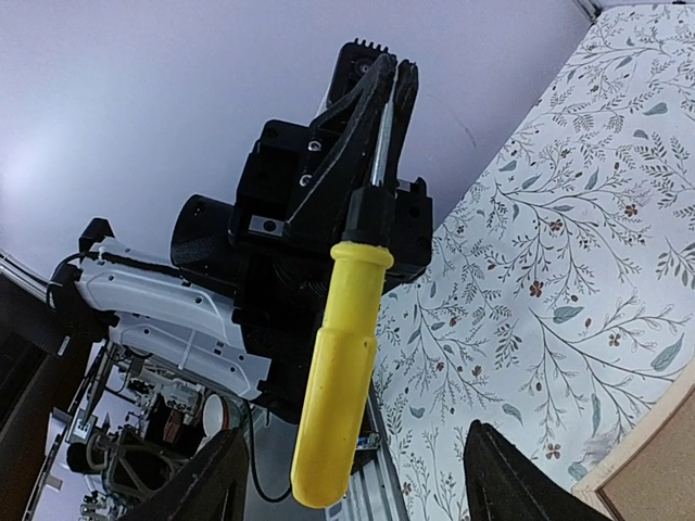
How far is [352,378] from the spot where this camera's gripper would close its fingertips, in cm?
2.0

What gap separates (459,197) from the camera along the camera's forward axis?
24.38 inches

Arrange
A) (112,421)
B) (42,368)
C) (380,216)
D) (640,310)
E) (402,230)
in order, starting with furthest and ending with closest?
1. (42,368)
2. (112,421)
3. (640,310)
4. (402,230)
5. (380,216)

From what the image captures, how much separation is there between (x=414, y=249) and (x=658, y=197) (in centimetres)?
27.2

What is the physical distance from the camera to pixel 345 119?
15.5 centimetres

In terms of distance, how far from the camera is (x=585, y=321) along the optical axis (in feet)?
0.908

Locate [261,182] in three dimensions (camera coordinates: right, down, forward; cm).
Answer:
(-4.4, -3.8, 18.0)

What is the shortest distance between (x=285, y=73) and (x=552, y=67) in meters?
0.454

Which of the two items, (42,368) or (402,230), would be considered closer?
(402,230)

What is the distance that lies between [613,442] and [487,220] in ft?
1.062

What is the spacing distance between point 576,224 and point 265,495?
642 millimetres

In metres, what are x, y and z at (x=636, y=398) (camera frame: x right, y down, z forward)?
(0.213, 0.104, 0.204)

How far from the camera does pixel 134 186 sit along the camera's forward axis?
1.714 ft

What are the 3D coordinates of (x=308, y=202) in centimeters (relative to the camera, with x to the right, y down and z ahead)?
(-1.6, -2.2, 14.6)

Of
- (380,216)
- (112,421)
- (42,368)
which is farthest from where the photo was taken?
(42,368)

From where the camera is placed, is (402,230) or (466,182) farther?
(466,182)

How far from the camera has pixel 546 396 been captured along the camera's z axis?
0.900 ft

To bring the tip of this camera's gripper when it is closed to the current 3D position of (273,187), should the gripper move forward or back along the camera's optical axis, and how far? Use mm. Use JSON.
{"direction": "forward", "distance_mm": 88}

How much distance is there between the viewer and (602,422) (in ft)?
0.718

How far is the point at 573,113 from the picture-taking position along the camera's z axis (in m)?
0.402

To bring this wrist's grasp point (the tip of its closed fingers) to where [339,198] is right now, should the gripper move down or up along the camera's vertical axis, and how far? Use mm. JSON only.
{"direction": "up", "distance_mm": 76}

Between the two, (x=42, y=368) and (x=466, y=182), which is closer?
(x=466, y=182)

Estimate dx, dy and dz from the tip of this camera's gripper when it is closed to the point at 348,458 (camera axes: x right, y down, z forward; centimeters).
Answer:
(-0.2, 0.4, 0.1)

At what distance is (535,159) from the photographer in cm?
43.5

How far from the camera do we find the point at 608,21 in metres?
0.397

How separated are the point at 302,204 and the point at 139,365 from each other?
90.0cm

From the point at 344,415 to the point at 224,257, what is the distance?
0.557 feet
